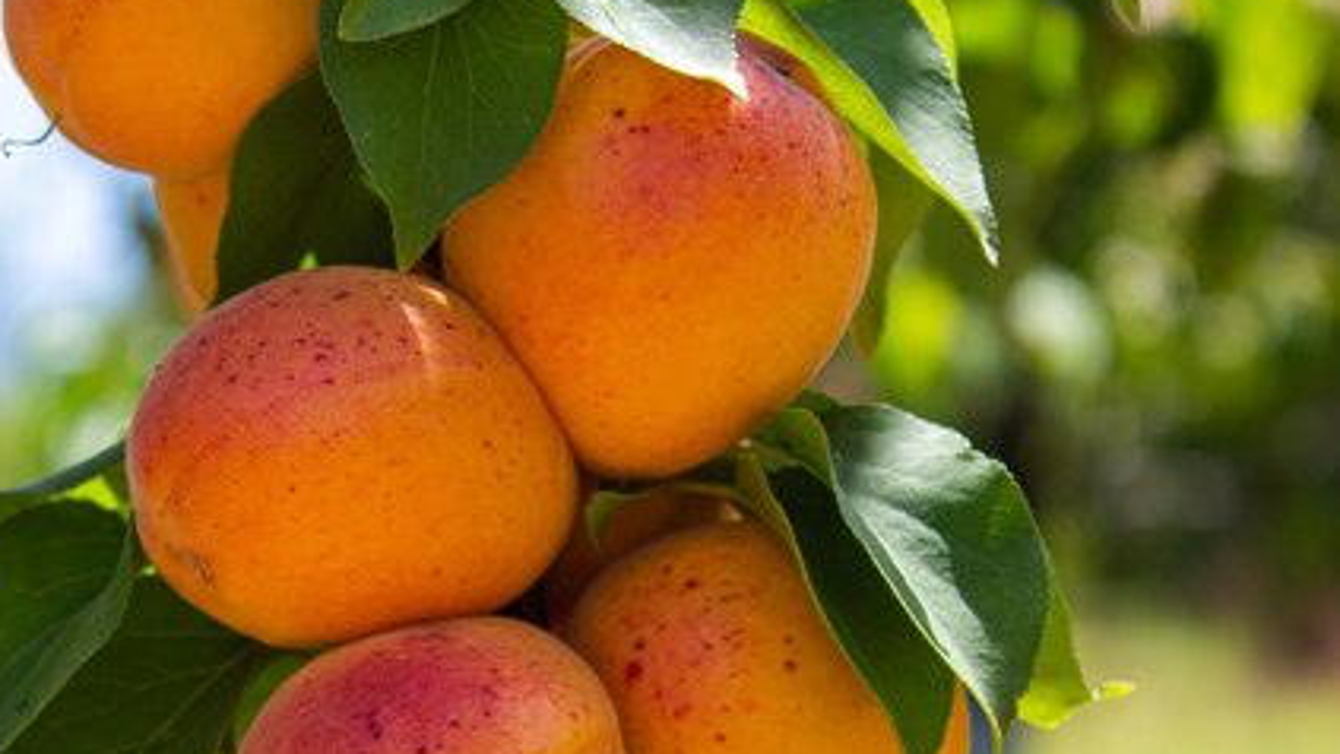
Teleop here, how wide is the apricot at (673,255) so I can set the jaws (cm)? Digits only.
4.7

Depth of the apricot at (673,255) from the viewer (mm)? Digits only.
433

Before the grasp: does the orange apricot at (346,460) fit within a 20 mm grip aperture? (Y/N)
N

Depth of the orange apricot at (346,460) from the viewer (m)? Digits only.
0.429

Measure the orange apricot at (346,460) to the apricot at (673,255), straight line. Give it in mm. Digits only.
44

